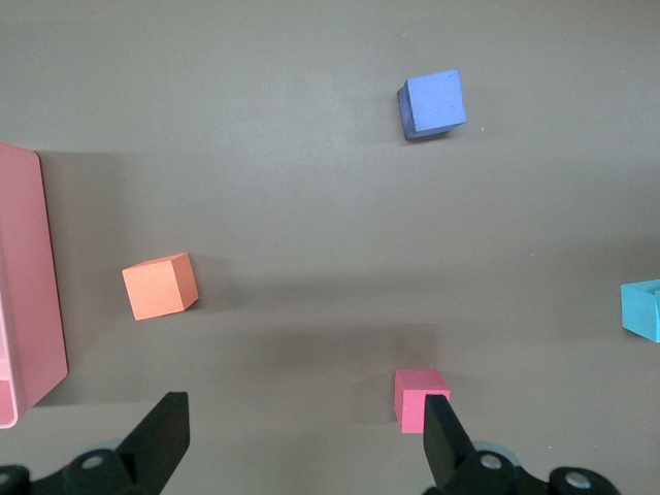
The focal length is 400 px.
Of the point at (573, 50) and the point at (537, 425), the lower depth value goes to the point at (573, 50).
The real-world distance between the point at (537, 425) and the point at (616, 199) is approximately 33 cm.
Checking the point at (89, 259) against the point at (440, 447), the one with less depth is the point at (440, 447).
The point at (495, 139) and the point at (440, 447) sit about 47 cm from each other.
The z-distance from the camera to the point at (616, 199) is 52 cm.
